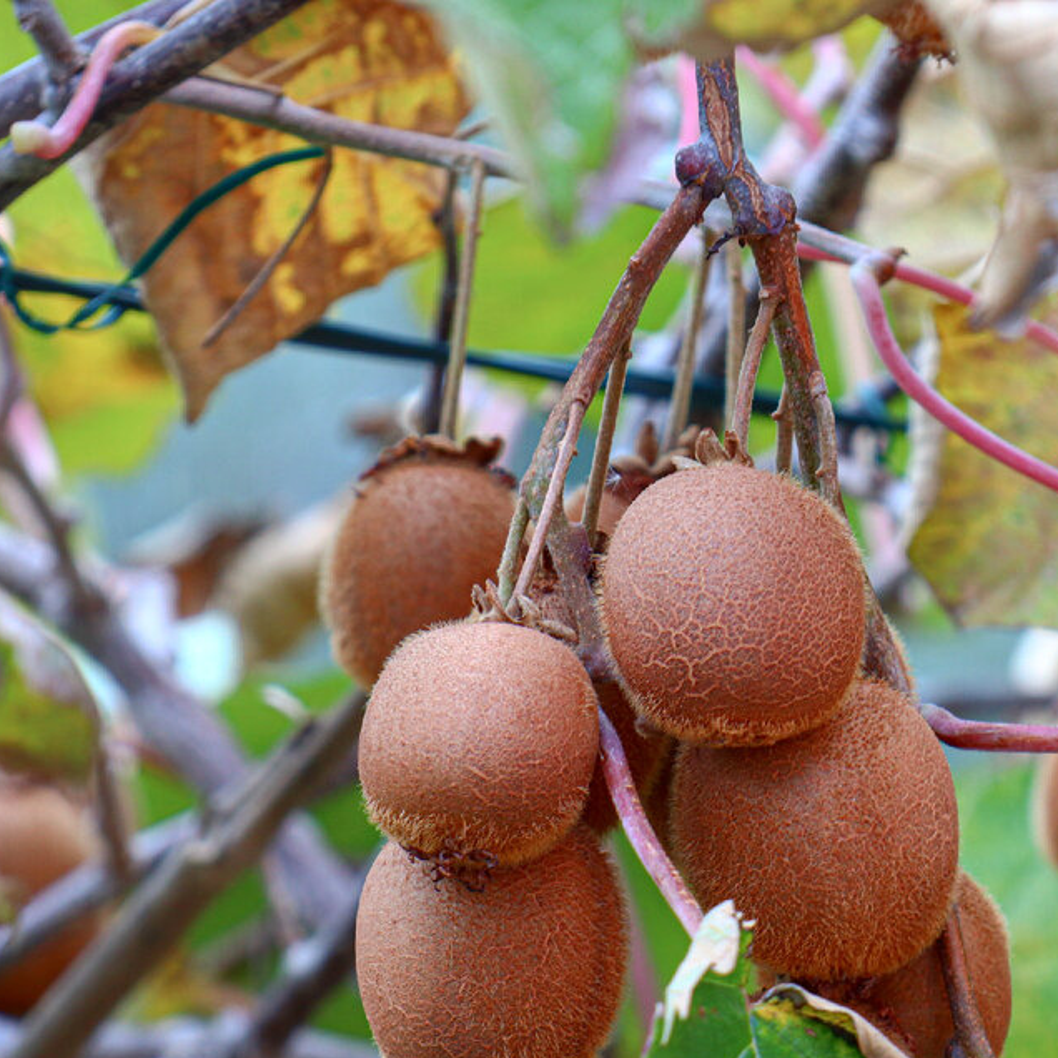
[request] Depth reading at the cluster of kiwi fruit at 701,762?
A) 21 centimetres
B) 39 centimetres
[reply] B
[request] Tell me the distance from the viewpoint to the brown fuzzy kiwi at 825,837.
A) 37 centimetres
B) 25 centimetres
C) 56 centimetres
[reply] A
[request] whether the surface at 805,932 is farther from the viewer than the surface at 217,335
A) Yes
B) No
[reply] B
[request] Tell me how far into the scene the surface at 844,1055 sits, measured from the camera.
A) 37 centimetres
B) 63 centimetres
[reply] A
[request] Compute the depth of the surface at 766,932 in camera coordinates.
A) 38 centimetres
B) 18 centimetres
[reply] A
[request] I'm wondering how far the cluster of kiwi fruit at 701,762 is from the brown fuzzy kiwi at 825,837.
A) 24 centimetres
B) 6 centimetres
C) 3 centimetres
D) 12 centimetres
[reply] C
